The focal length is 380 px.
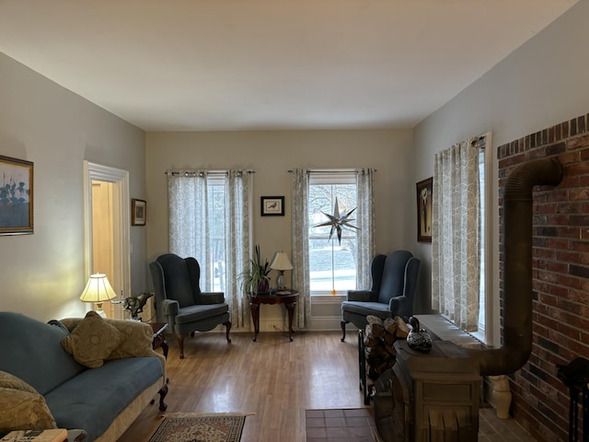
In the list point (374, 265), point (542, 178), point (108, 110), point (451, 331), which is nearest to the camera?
point (542, 178)

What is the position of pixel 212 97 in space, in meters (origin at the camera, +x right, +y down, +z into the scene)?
(-0.78, -1.17, 3.60)

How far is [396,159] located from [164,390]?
151 inches

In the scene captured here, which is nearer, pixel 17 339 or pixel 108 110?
pixel 17 339

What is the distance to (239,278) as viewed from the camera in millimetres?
4984

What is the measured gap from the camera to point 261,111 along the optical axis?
4.13 m

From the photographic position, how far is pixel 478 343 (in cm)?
301

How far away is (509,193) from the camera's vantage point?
2209 mm

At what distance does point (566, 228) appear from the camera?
213 cm

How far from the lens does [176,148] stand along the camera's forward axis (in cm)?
509

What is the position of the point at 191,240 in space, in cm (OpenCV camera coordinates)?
(-135, 26, 500)

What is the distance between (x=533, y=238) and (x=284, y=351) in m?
2.86

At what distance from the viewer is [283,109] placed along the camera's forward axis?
13.2 feet

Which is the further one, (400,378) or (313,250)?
(313,250)

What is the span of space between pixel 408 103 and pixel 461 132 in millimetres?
667

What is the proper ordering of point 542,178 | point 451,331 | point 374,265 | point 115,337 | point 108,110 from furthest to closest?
point 374,265 > point 108,110 > point 451,331 > point 115,337 > point 542,178

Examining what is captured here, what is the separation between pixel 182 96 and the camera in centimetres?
357

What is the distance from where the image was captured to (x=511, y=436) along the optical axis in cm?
246

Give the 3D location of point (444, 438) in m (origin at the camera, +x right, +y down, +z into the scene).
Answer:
(0.80, 1.16, 2.03)

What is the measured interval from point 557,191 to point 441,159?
1653 millimetres

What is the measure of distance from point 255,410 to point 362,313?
1.77 m

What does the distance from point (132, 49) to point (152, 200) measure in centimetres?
280
